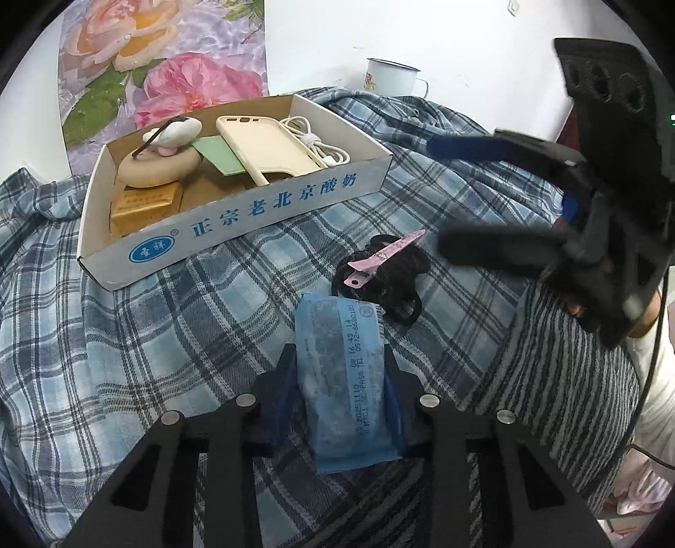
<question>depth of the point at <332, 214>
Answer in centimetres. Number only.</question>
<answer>19.6</answer>
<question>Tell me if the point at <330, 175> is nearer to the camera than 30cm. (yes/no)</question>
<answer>yes</answer>
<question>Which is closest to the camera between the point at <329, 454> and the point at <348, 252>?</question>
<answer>point at <329, 454></answer>
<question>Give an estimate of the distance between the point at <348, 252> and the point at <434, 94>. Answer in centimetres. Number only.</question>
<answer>76.0</answer>
